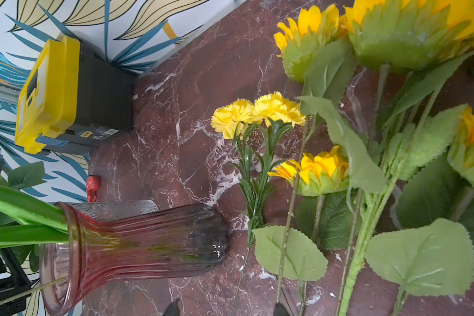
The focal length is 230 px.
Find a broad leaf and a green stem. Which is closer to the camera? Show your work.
Broad leaf: pixel (367, 176), depth ≈ 19.3 cm
Green stem: pixel (402, 295), depth ≈ 21.7 cm
Comparison: 19.3 < 21.7
Closer: broad leaf
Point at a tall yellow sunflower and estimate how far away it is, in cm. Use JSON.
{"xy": [411, 26], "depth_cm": 16.7}
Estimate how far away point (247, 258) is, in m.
0.332
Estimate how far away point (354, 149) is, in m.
0.192
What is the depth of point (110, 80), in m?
0.536
